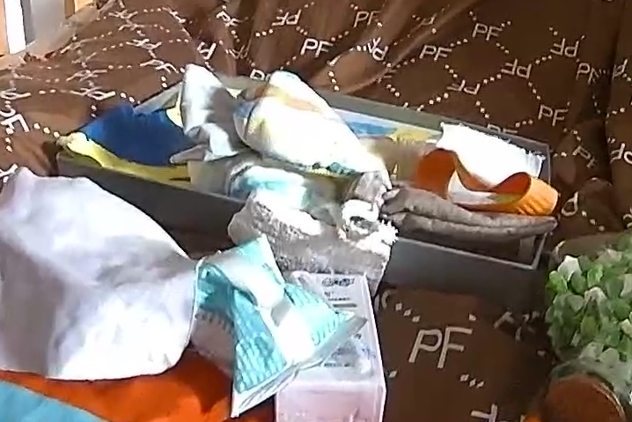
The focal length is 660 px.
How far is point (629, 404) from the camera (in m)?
0.264
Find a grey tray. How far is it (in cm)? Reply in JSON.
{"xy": [467, 263], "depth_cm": 37.3}
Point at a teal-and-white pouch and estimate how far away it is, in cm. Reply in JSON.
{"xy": [264, 315], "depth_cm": 28.9}
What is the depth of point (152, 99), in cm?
57.5
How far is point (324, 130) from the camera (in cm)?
43.1
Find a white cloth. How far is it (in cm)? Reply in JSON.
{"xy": [80, 281], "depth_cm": 29.8}
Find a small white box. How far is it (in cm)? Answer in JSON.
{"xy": [334, 370], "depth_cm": 30.3}
